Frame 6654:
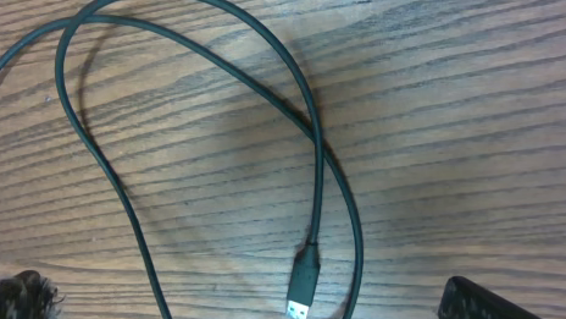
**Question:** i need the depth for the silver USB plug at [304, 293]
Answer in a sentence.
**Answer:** The camera depth at the silver USB plug at [304, 293] is 21.9cm.

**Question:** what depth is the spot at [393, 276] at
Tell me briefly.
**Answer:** The spot at [393, 276] lies at roughly 21.7cm from the camera.

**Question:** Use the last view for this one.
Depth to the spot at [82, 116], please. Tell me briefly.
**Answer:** The spot at [82, 116] sits 21.4cm from the camera.

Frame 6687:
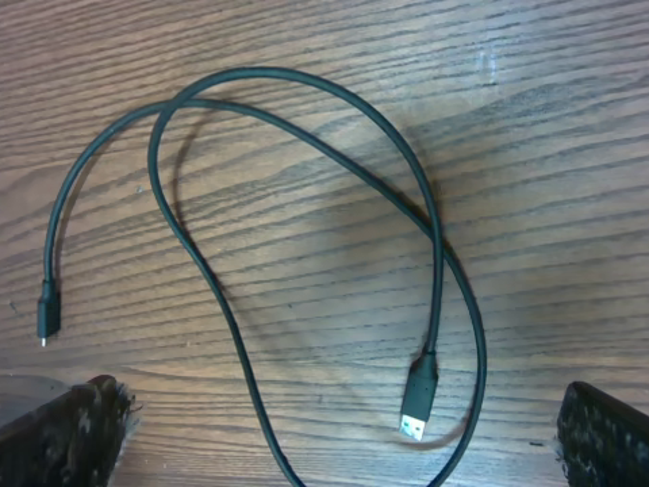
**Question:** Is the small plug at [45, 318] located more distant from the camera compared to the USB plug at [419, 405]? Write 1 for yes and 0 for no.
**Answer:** 1

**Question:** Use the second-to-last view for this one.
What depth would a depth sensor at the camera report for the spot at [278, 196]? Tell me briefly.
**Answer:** The spot at [278, 196] is at a depth of 21.3cm.

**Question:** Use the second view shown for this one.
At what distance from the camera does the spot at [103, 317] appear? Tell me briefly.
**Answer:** The spot at [103, 317] sits 26.0cm from the camera.

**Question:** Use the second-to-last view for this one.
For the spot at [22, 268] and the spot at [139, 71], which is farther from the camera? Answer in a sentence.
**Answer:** Comparing the spot at [22, 268] with the spot at [139, 71], the object at greater depth is the spot at [22, 268].

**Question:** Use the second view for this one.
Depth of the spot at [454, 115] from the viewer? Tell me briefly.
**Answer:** The spot at [454, 115] sits 18.4cm from the camera.

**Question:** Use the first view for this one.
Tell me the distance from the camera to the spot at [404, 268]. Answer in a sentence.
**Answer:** The range from the camera to the spot at [404, 268] is 21.5cm.

